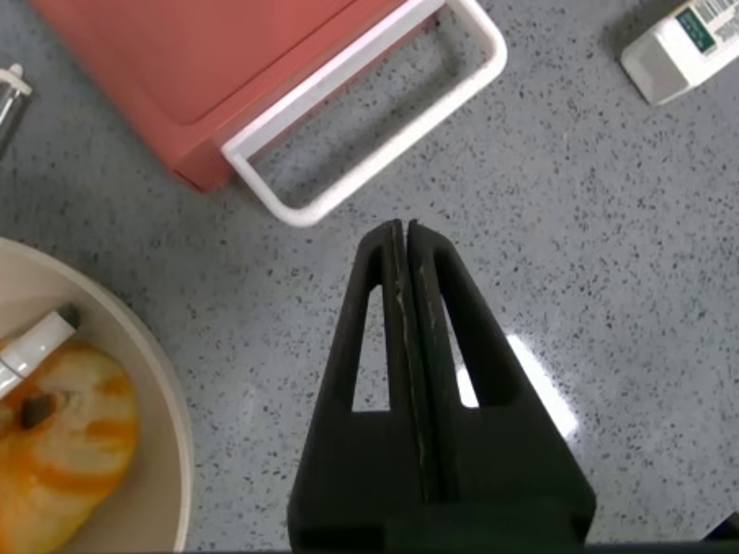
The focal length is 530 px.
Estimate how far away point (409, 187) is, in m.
0.307
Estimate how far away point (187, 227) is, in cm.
29.7
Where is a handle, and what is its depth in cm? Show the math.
Location: (255, 142)
Opposite edges: (257, 193), (485, 11)
Size in the image = √((485 − 257)² + (193 − 11)²) = 292 px
Real size ≈ 14.7 cm
Depth = focal length × real size / size in the image = 530 × 14.7 / 292 = 26.7 cm
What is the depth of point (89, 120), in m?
0.295
